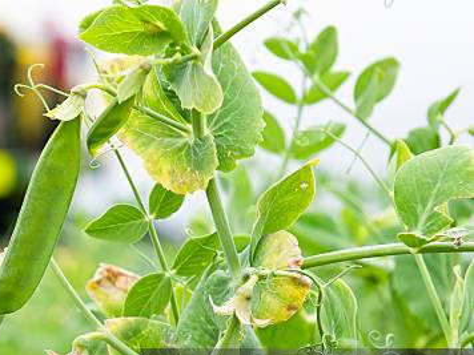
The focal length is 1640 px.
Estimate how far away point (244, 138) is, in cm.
59.7
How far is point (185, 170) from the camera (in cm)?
57.2
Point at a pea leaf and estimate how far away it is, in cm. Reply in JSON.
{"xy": [235, 109], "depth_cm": 59.8}
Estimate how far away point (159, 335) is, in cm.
59.2
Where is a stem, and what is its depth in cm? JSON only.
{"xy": [151, 233], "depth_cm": 62.9}
